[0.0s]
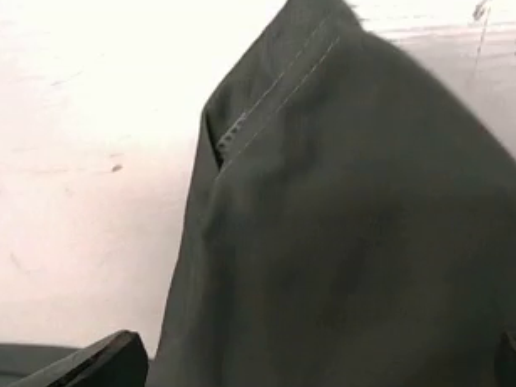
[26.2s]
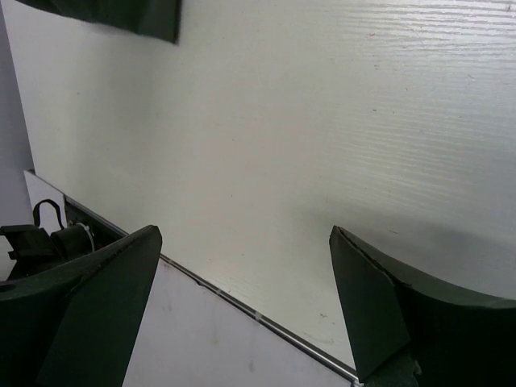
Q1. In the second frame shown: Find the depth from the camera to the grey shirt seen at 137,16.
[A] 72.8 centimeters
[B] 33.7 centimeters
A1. [B]

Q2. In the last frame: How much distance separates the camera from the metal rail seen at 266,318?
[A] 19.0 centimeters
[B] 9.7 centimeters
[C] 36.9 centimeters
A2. [C]

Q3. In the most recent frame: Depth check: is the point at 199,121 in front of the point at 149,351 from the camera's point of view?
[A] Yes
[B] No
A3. [A]

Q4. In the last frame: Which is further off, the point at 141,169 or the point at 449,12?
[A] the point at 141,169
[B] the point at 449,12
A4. [A]

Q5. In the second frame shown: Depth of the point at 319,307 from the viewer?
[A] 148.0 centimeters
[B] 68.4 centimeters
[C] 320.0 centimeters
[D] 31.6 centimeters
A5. [D]

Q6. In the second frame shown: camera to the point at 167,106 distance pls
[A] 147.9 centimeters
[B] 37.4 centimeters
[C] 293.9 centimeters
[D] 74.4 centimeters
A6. [B]

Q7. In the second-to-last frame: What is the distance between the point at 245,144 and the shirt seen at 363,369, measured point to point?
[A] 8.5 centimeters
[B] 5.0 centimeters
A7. [A]

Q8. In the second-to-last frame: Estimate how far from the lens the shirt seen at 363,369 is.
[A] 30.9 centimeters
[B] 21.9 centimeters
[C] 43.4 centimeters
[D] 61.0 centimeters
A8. [B]

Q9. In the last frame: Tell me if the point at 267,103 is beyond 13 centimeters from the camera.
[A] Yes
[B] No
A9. [A]

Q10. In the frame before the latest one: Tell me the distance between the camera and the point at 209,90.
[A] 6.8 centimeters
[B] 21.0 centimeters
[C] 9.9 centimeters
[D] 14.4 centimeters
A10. [B]

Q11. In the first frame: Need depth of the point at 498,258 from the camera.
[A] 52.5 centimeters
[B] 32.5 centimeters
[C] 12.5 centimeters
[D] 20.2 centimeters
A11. [D]

